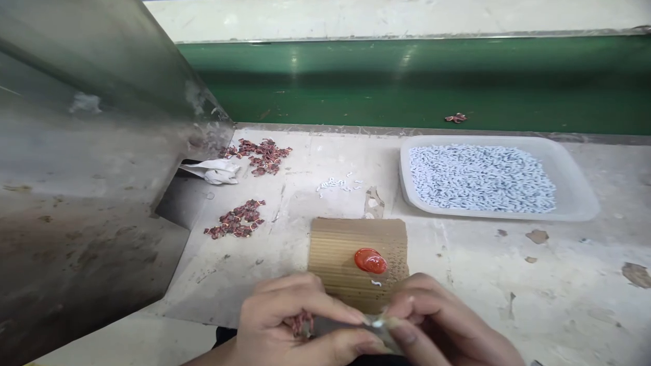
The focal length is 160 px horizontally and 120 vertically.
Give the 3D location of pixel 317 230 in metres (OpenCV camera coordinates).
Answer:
(-0.013, 0.096, 0.251)

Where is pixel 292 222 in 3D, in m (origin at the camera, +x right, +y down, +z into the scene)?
(-0.053, 0.084, 0.258)

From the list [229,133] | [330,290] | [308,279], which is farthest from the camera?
[229,133]

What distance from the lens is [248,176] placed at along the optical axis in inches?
11.29

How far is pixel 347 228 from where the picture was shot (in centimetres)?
25.6

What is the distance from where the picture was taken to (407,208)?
0.284 meters

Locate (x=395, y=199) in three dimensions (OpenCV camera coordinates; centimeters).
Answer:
(11.3, 3.7, 28.8)

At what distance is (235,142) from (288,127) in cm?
11.5

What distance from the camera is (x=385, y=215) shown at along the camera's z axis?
0.275 m

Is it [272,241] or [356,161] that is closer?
[272,241]

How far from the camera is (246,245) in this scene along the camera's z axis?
23.8 centimetres

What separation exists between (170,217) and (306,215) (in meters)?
0.240

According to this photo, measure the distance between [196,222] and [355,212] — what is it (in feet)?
0.868

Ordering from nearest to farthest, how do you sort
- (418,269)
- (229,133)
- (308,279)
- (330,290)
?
(308,279)
(330,290)
(418,269)
(229,133)

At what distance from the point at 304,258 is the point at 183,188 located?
271 millimetres

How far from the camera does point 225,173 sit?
0.253m

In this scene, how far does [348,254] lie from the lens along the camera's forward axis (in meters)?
0.241

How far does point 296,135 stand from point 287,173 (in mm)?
109

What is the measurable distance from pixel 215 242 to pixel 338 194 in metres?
0.224

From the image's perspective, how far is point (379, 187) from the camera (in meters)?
0.294

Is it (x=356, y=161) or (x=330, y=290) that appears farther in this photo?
(x=356, y=161)

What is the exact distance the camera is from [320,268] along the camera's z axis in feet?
0.754

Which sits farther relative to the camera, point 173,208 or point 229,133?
point 229,133
